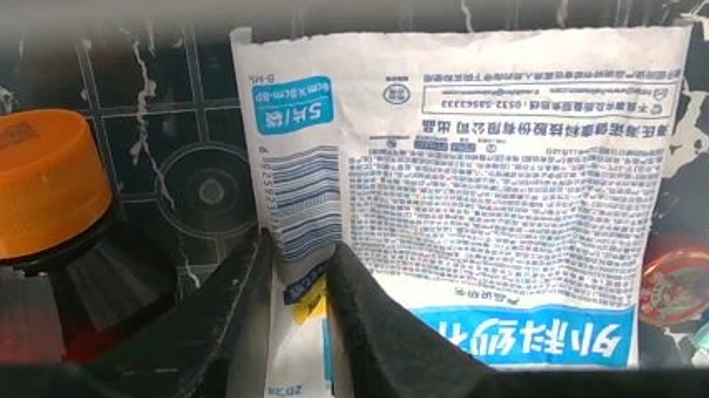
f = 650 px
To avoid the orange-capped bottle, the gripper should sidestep right.
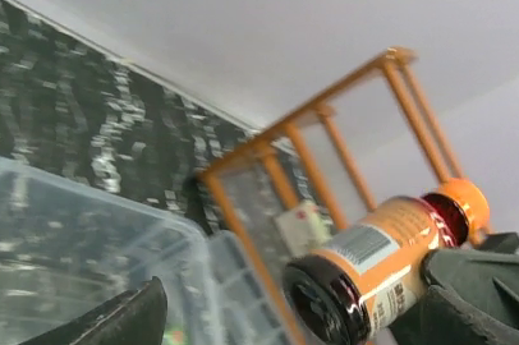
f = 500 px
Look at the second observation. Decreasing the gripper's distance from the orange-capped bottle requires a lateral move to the right.
